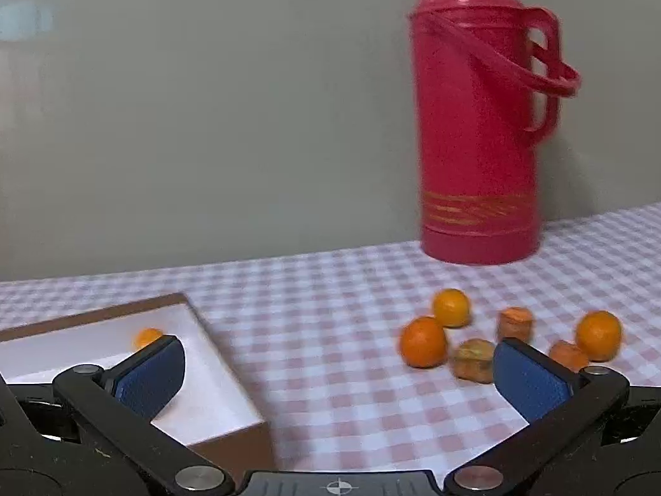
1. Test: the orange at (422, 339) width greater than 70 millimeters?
No.
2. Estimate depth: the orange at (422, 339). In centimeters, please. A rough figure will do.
34 centimeters.
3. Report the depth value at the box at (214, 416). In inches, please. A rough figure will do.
12 inches.
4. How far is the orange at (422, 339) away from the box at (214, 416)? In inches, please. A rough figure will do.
6 inches.
